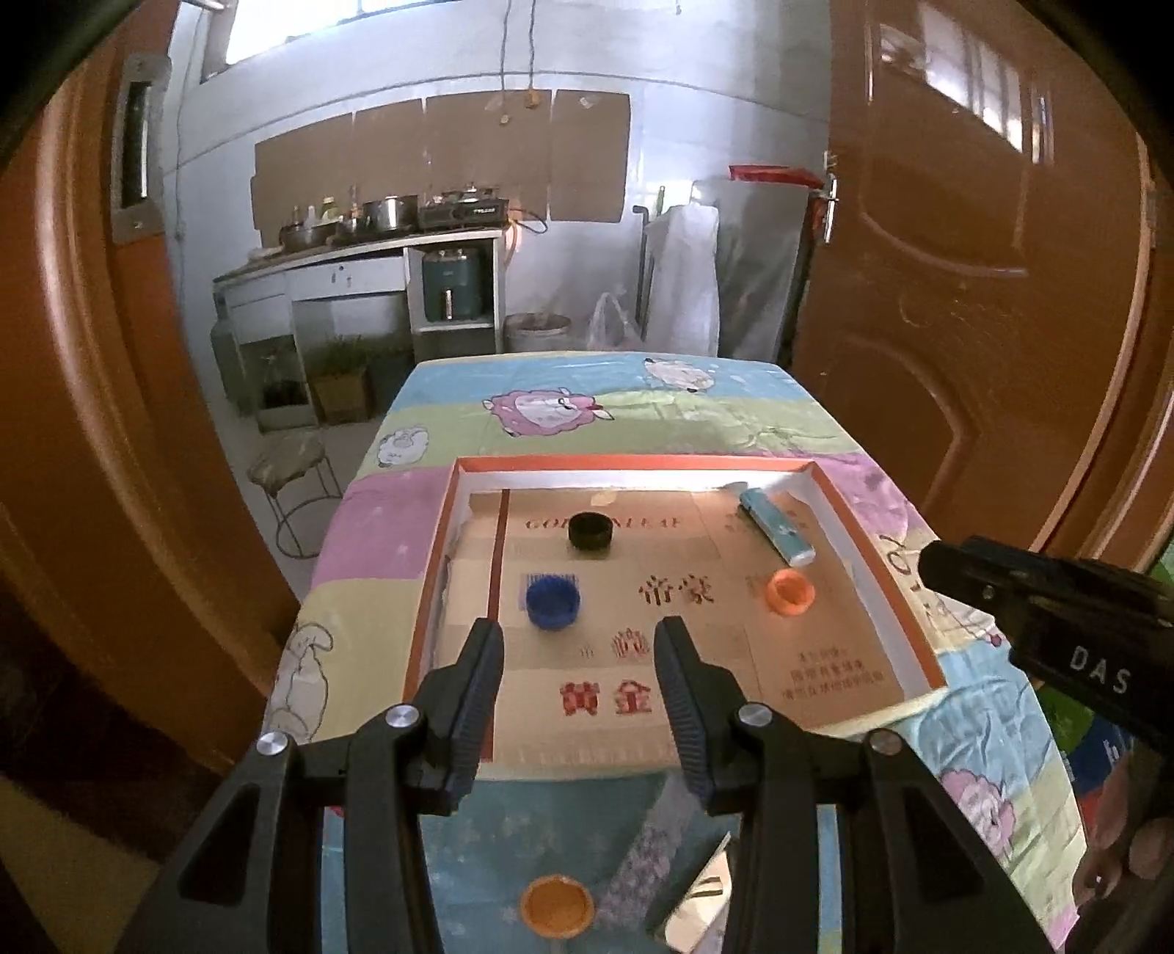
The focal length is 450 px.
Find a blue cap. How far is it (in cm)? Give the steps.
Position in the image: (552, 597)
Endpoints: (552, 574), (552, 630)
Size in the image = 630 - 574 = 56 px
Real size ≈ 3.2 cm
Depth = focal length · real size / size in the image = 450 · 3.2 / 56 = 25.7 cm
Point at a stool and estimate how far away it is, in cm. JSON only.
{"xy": [291, 455], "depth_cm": 105.4}
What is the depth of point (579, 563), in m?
0.289
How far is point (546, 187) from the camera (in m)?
1.591
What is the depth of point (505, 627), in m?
0.249
